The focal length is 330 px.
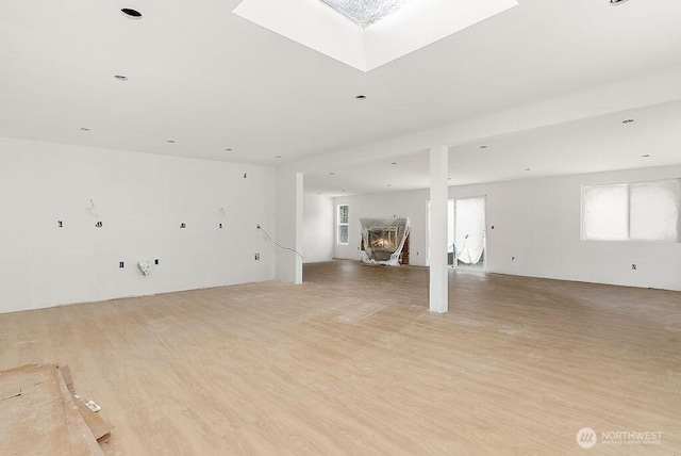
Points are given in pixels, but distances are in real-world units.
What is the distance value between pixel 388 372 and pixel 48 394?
233 cm

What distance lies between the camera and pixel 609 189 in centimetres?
700

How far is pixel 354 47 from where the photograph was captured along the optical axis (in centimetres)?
262

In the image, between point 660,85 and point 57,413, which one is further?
point 660,85

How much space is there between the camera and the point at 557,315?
4312 mm

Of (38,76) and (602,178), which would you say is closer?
(38,76)

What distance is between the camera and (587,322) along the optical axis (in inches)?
158

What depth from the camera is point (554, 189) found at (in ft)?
25.0

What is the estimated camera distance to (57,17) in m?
2.03

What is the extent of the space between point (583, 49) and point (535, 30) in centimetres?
56

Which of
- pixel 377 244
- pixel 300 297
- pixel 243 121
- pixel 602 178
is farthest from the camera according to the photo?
pixel 377 244

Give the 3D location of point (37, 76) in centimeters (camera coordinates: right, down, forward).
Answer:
(-257, -129, 277)

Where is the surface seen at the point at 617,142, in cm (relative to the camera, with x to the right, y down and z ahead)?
(395, -122, 465)

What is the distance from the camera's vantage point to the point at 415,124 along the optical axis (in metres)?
4.19

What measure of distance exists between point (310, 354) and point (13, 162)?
515cm

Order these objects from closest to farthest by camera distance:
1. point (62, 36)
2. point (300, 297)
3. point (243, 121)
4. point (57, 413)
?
point (57, 413), point (62, 36), point (243, 121), point (300, 297)

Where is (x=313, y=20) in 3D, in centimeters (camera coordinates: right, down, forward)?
(-20, -152, 240)

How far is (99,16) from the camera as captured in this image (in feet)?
6.62

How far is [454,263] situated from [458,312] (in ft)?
17.6

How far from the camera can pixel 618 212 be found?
22.6ft

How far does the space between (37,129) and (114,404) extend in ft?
13.5

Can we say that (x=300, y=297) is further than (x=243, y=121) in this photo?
Yes

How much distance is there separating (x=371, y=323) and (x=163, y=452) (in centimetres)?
263
